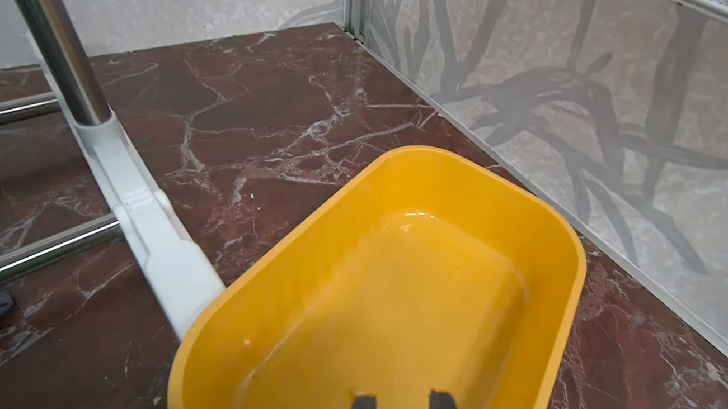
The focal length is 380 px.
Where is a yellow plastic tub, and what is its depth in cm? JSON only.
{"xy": [419, 289], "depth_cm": 28.8}
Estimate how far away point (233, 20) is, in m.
0.53
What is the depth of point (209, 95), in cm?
41.5
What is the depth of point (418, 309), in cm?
27.6
